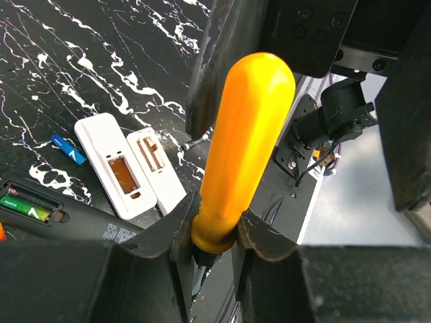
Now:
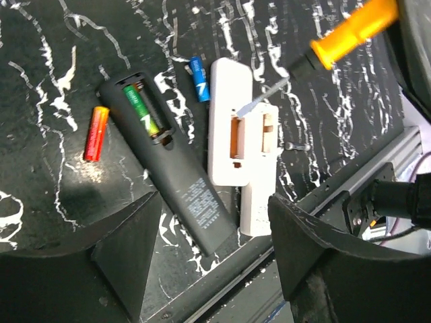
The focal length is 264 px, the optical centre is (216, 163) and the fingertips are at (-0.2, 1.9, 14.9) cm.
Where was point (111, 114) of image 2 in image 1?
[4, 223]
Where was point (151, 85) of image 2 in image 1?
[23, 184]
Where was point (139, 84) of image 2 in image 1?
[11, 190]
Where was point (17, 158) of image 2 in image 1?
out of view
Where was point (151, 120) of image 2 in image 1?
[37, 209]
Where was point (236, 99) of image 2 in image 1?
[110, 144]
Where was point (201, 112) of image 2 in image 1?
[88, 171]
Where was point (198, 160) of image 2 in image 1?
[101, 211]
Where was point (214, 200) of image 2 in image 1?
[132, 232]
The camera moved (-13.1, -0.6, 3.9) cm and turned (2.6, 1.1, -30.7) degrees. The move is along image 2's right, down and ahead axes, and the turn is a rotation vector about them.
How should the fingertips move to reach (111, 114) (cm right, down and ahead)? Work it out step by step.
Same point in image 1: (4, 223)
Lens distortion: small
Without the rotation = (4, 223) rotated by (-2.6, -1.1, 30.7) degrees = (-9, 116)
Disparity in x = -9 - 111 = -120 px
Pixels from centre = -9 - 216 = -225 px
Depth = (focal length * move right - pixels from centre * move ahead) / disparity = (264 * (-13.1) - (-225) * 3.9) / (-120) = (-3458.4 - (-877.5)) / (-120) = -2580.9 / (-120) = 21.5 cm
Right of the camera = (x - centre x) * depth / focal length = (111 - 216) * 21.5 / 264 = -8.6 cm
Down from the camera = (y - centre y) * depth / focal length = (114 - 163) * 21.5 / 264 = -4.0 cm
From the fingertips = (right, down, depth) - fingertips = (-8.6, -4.0, 21.5) - (-0.2, 1.9, 14.9) = (-8.4, -5.9, 6.6) cm
Between the fingers? no
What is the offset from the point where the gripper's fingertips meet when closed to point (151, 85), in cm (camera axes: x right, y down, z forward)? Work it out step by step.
Same point in image 1: (23, 184)
Lens distortion: small
Without the rotation = (23, 184) rotated by (-2.6, -1.1, 30.7) degrees = (30, 92)
Disparity in x = 30 - 151 = -121 px
Pixels from centre = 30 - 216 = -186 px
Depth = (focal length * move right - pixels from centre * move ahead) / disparity = (264 * (-13.1) - (-186) * 3.9) / (-121) = (-3458.4 - (-725.4)) / (-121) = -2733 / (-121) = 22.6 cm
Right of the camera = (x - centre x) * depth / focal length = (151 - 216) * 22.6 / 264 = -5.6 cm
Down from the camera = (y - centre y) * depth / focal length = (85 - 163) * 22.6 / 264 = -6.7 cm
From the fingertips = (right, down, depth) - fingertips = (-5.6, -6.7, 22.6) - (-0.2, 1.9, 14.9) = (-5.4, -8.6, 7.7) cm
Between the fingers? no
